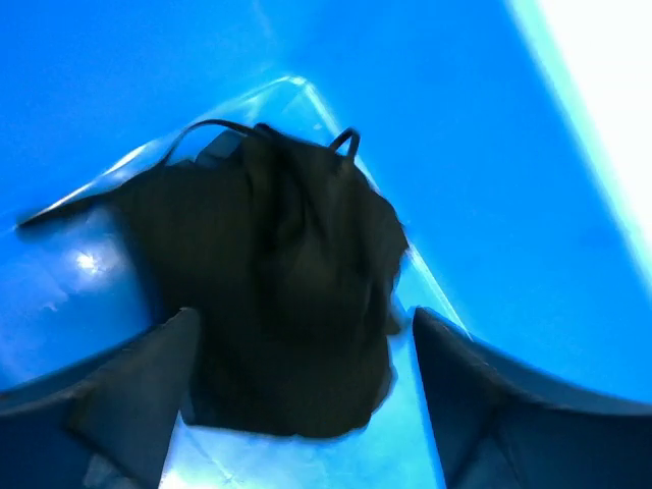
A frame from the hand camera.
<question>For alignment with the blue tub at (489, 153), is a rightward move of the end effector required? True or false?</question>
<answer>true</answer>
<question>What's the approach distance from the fingertips to the blue tub at (489, 153)? (Unit: millimetres) No need to be exact. Spell it out.</question>
<answer>eighty-six millimetres</answer>
